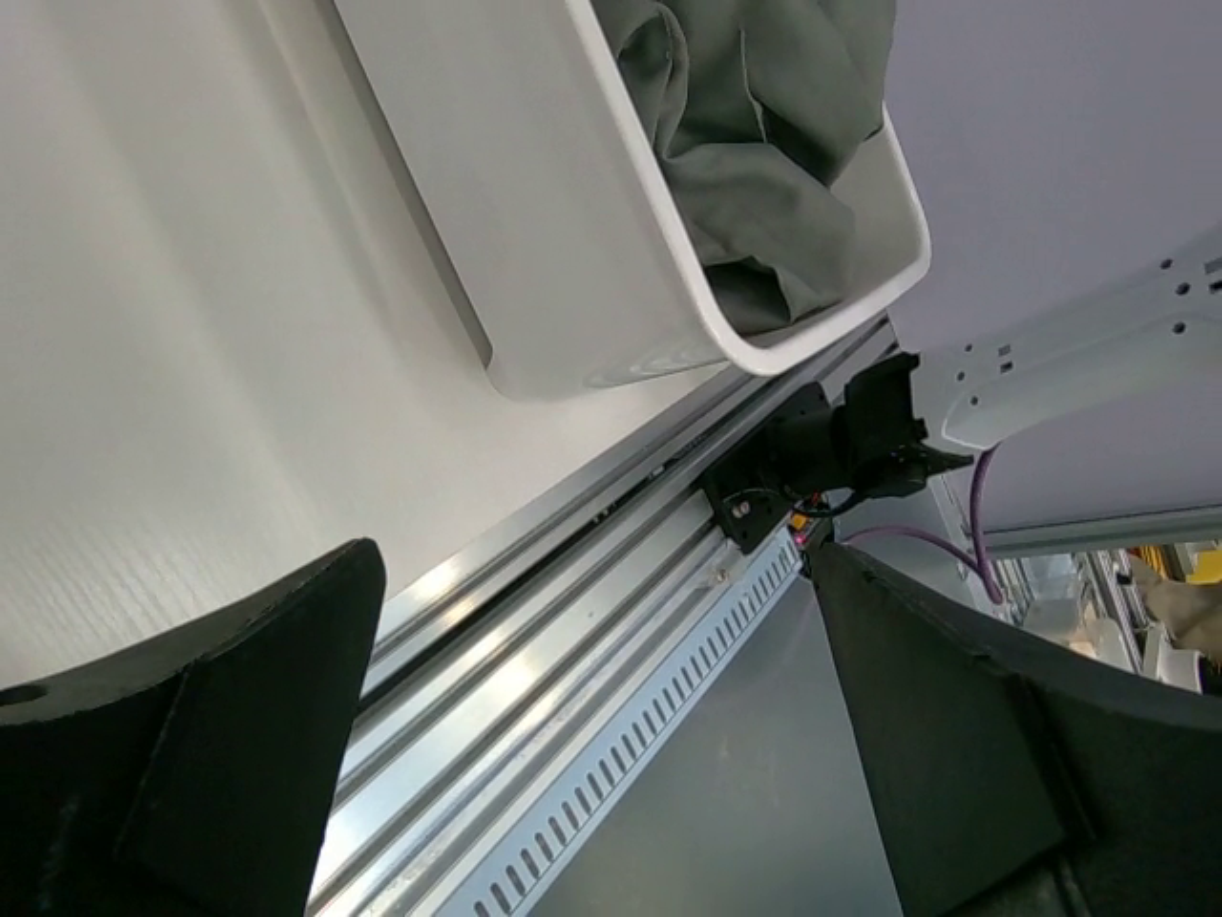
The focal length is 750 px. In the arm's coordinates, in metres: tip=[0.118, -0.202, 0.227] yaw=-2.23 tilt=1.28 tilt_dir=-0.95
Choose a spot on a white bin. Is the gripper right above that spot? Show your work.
White bin: at (503, 96)
Spot straight below the gripper: (230, 622)
Error right in the image ≈ 0.040 m
Error up in the image ≈ 0.216 m
Image right, in the arm's axes = (cos(yaw), sin(yaw)) = (cos(-2.23), sin(-2.23)) = (-0.612, -0.790)
Image up, in the arm's axes = (-sin(yaw), cos(yaw)) = (0.790, -0.612)
Move = error right · image right + error up · image up = 0.040 · (-0.612, -0.790) + 0.216 · (0.790, -0.612) = (0.146, -0.164) m
New position = tip + move = (0.118, -0.202) + (0.146, -0.164) = (0.264, -0.366) m
Distance to move = √(0.146² + (-0.164)²) = 0.220 m
Lined up (within 0.02 m)? 0.220 ≥ 0.02, so no
